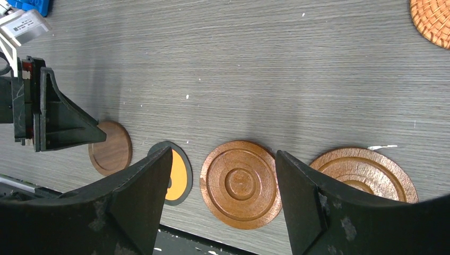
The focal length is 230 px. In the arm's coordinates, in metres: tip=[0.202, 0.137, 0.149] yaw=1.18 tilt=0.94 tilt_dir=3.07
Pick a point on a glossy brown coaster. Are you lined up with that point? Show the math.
Glossy brown coaster: at (356, 166)
Where the gripper would land if lowered straight down: (268, 142)
Error right in the image ≈ 0.092 m
Error up in the image ≈ -0.021 m
Image right, in the arm's axes = (cos(yaw), sin(yaw)) = (cos(1.18), sin(1.18)) = (0.381, 0.925)
Image up, in the arm's axes = (-sin(yaw), cos(yaw)) = (-0.925, 0.381)
Move = error right · image right + error up · image up = 0.092 · (0.381, 0.925) + (-0.021) · (-0.925, 0.381) = (0.054, 0.077) m
New position = tip + move = (0.202, 0.137) + (0.054, 0.077) = (0.256, 0.214) m
Distance to move = √(0.054² + 0.077²) = 0.094 m
Lined up (within 0.02 m)? 0.094 ≥ 0.02, so no
